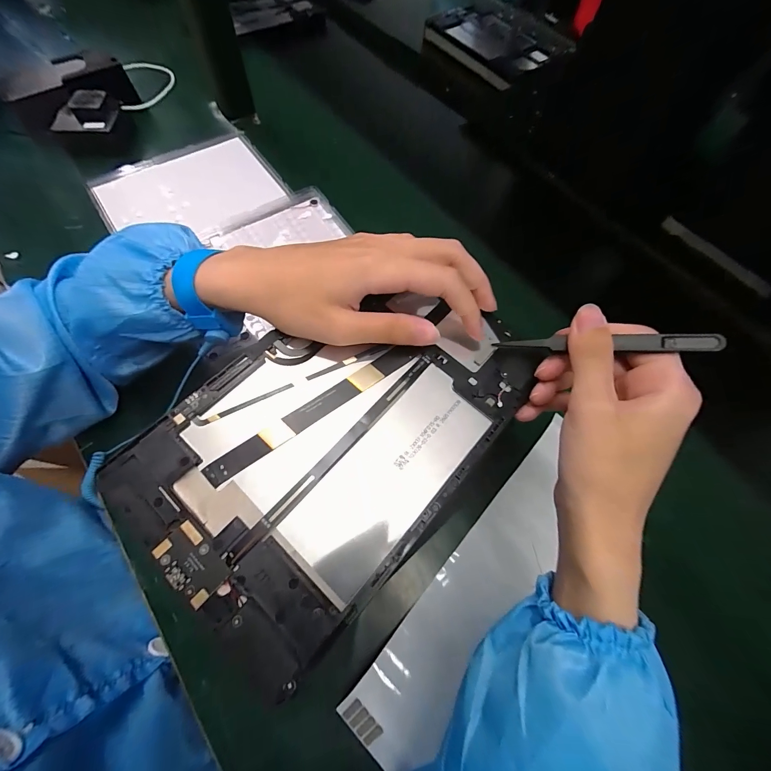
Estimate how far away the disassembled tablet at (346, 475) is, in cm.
20.0
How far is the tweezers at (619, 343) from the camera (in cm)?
19.7
